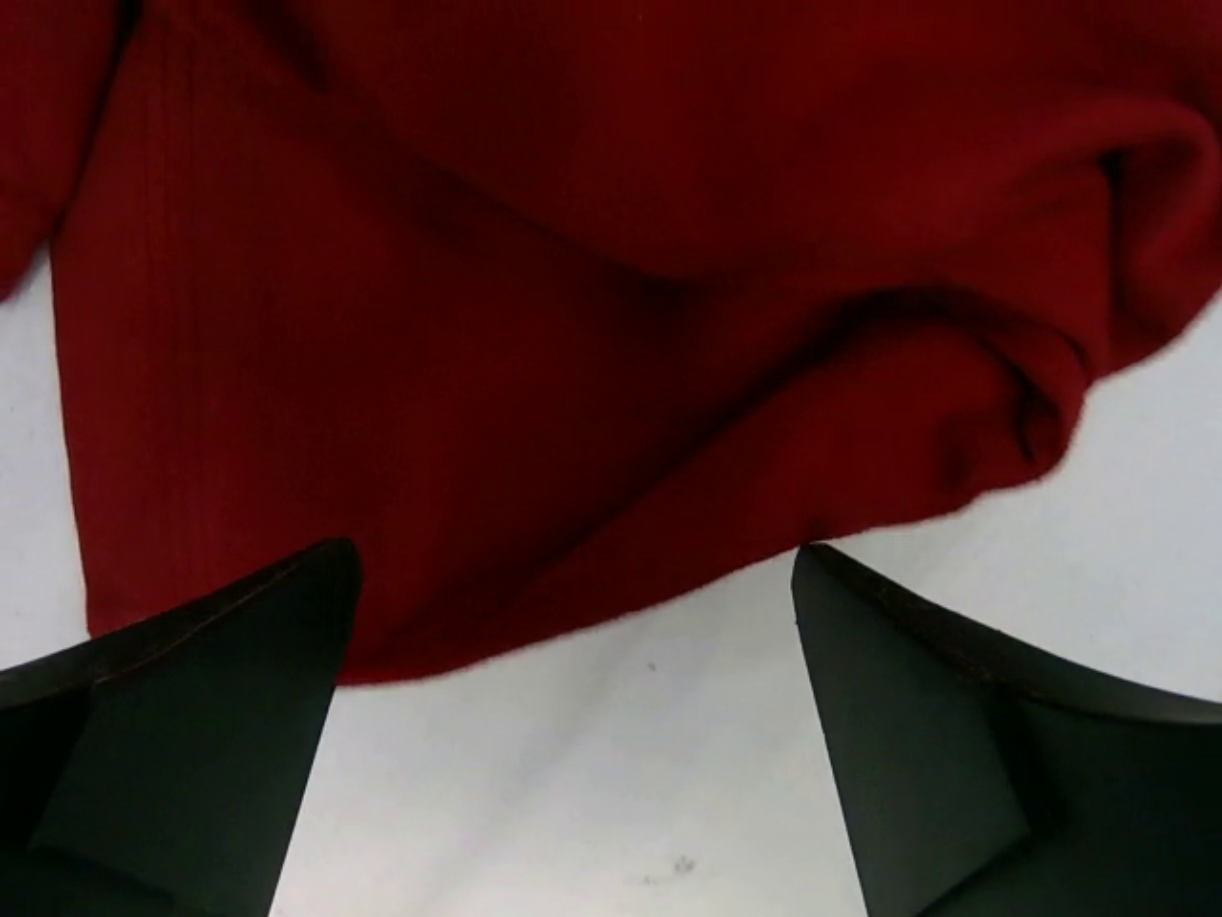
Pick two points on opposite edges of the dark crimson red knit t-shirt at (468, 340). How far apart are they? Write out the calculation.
Physical span ~ 21.2 cm
Opposite edges: (60, 340), (1167, 340)
Apparent span = 1167 - 60 = 1107 px
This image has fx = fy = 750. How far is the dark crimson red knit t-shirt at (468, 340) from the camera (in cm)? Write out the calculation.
Distance = focal length * physical span / apparent span = 750 * 21.2 / 1107 = 14.4 cm
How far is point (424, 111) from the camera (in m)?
0.121
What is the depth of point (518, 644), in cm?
17.1
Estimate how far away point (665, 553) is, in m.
0.160
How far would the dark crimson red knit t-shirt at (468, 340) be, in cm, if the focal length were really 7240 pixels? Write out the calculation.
Distance = focal length * physical span / apparent span = 7240 * 21.2 / 1107 = 138.7 cm
